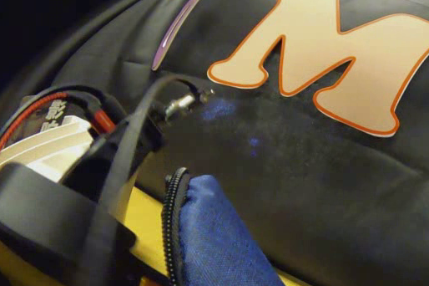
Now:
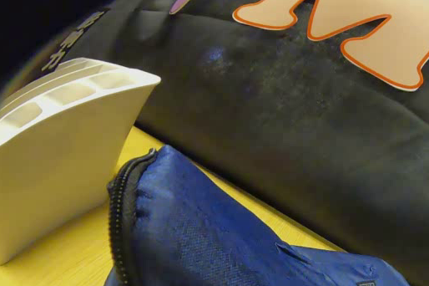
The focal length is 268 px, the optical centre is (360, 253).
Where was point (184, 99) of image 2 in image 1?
[179, 165]
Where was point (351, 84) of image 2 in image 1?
[330, 137]
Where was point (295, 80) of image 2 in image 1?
[277, 141]
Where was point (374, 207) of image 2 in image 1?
[372, 259]
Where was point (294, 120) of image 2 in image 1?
[282, 181]
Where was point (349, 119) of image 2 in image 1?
[334, 174]
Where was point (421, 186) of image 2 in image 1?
[416, 233]
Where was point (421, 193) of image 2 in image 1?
[417, 239]
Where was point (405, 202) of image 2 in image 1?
[402, 251]
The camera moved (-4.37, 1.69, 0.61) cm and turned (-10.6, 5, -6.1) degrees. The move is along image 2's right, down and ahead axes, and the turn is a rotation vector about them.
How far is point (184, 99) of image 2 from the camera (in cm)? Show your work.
In image 1: (179, 165)
Lens distortion: too large to triangulate
Depth ≈ 37.0 cm
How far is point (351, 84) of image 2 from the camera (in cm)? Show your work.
In image 1: (330, 137)
Lens distortion: too large to triangulate
Depth ≈ 36.8 cm
